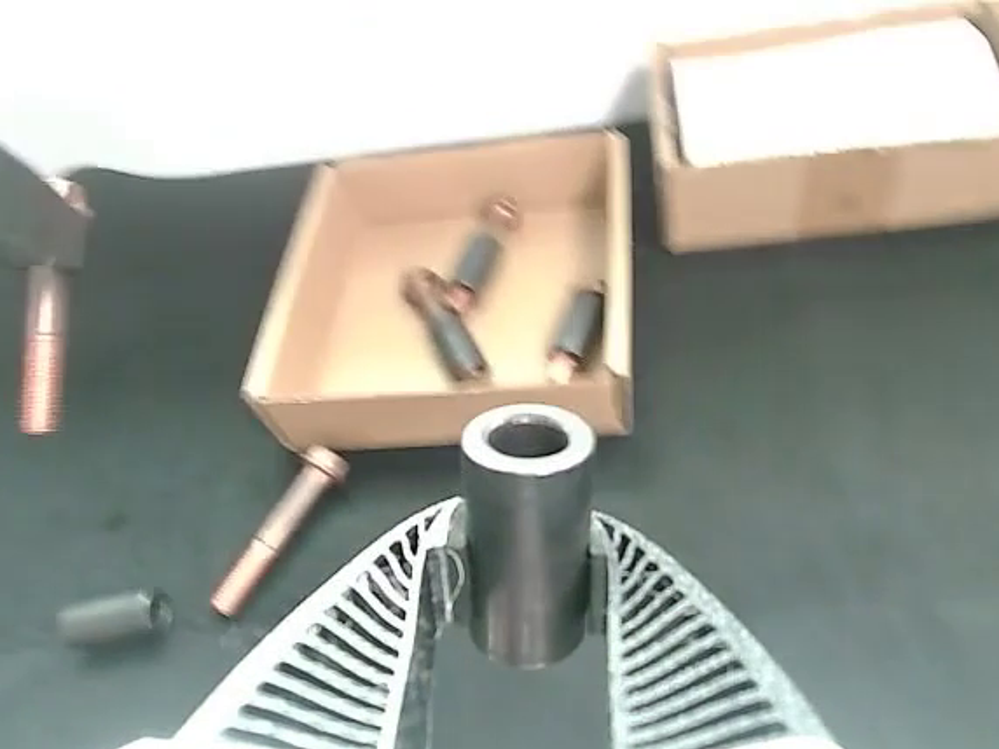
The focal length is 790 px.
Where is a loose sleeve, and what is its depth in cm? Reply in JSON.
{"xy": [114, 615], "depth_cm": 30.1}
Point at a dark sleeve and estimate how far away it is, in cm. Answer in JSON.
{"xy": [530, 559], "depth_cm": 11.9}
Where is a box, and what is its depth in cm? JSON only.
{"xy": [425, 418], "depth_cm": 32.3}
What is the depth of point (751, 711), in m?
0.090
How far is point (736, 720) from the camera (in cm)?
8.6
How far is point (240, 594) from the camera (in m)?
0.310
